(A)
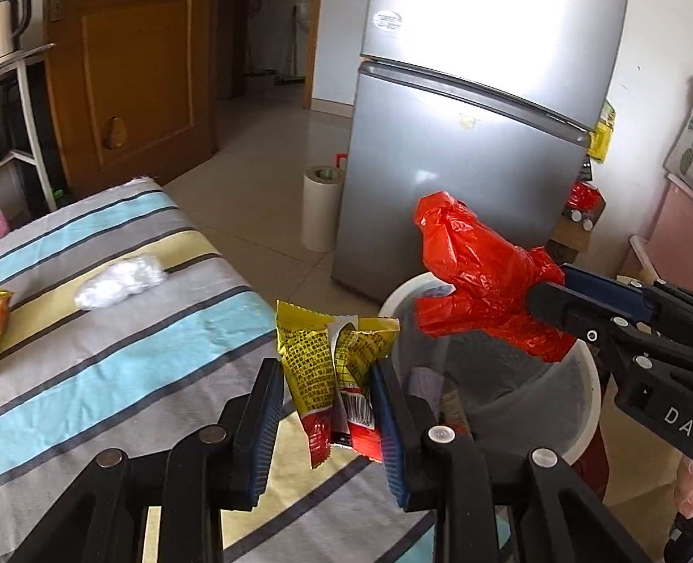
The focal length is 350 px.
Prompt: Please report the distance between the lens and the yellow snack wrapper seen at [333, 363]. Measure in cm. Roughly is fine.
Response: 11

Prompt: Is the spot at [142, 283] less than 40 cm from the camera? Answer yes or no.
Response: yes

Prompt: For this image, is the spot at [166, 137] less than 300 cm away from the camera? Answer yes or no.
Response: yes

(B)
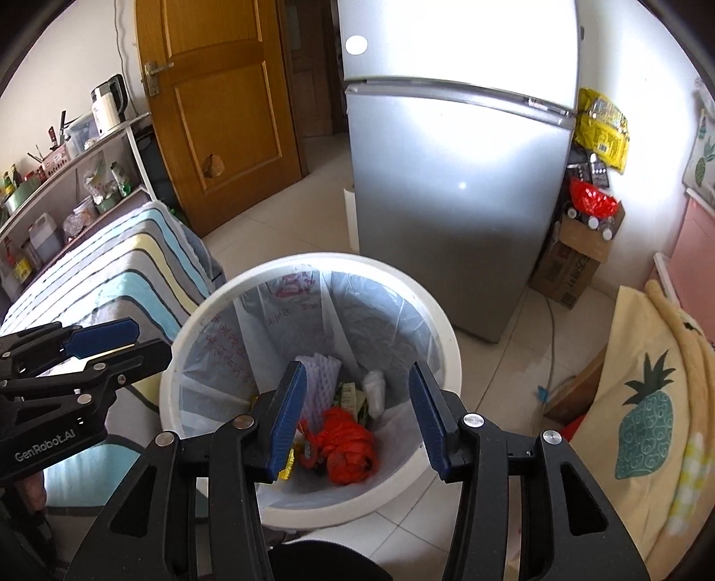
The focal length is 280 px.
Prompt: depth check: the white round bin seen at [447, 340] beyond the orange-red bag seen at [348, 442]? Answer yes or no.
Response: no

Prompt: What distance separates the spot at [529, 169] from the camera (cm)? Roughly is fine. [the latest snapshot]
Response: 36

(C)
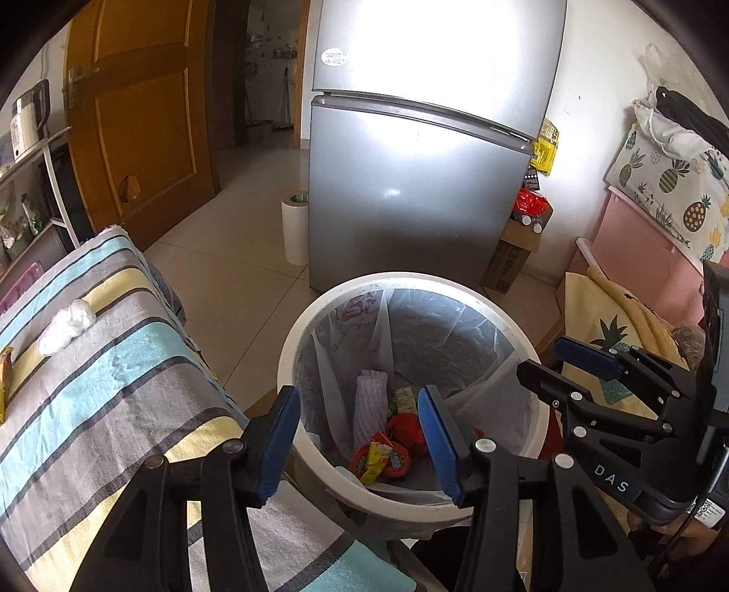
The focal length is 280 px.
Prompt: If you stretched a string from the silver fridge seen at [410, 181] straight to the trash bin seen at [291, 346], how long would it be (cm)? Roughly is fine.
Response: 47

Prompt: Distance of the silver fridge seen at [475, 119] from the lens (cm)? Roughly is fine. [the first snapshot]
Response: 57

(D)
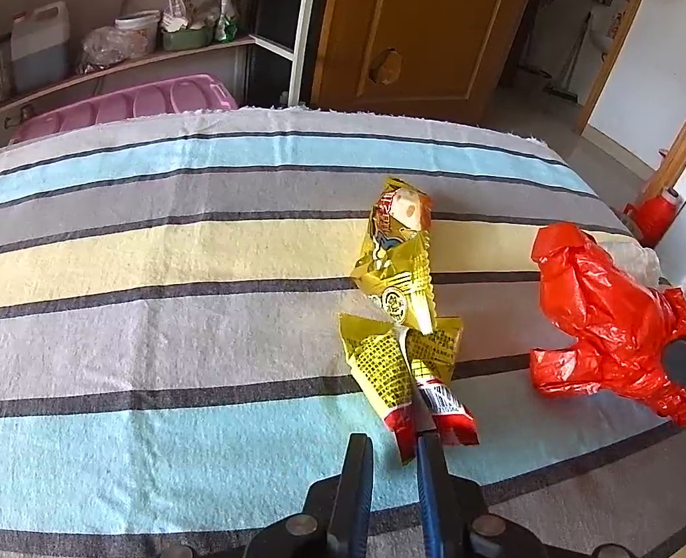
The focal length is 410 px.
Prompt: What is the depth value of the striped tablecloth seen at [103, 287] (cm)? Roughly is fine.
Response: 17

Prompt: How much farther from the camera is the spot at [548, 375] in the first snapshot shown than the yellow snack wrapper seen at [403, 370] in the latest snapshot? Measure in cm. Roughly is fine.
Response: 21

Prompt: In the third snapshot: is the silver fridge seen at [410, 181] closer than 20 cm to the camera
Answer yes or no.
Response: no

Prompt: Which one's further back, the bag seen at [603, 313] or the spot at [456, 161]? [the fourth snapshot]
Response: spot at [456, 161]

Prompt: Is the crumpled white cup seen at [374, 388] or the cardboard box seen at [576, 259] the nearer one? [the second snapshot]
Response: crumpled white cup

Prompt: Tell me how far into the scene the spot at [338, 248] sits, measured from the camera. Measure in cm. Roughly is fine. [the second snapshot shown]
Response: 107

